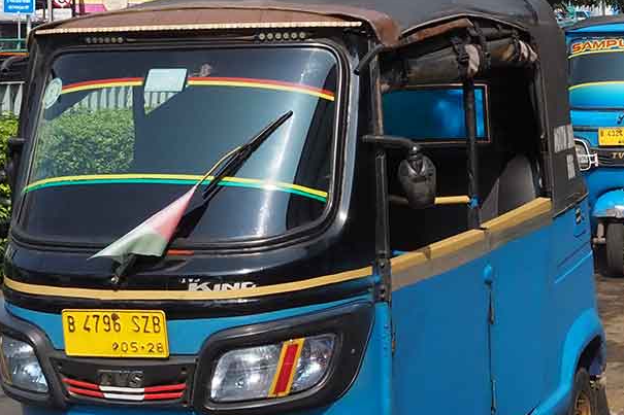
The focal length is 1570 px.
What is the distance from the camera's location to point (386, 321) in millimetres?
4899

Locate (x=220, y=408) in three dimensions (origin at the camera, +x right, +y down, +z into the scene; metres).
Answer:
(-0.27, 0.59, 4.68)

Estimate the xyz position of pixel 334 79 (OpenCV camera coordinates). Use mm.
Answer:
(72, -400, 4951)

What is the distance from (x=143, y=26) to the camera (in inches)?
203

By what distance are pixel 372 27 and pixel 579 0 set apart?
2373 cm

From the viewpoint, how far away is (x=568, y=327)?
6.67m

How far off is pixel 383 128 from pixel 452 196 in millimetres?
814

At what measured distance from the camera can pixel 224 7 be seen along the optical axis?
16.9 feet

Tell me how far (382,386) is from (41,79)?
1585mm

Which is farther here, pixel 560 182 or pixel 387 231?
pixel 560 182

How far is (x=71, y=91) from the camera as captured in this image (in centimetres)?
532

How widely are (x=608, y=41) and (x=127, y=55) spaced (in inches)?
335

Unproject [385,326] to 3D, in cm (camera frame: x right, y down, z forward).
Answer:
(23, 37, 490)

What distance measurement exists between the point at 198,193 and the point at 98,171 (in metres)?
0.45

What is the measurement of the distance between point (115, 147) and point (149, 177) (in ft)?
0.74

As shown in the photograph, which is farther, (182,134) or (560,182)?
(560,182)

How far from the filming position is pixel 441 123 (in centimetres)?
600

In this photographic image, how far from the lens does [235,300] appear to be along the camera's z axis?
4.67 m

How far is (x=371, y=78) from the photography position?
502 centimetres

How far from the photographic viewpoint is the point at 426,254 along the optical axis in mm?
5231

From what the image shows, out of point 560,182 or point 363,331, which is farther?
point 560,182
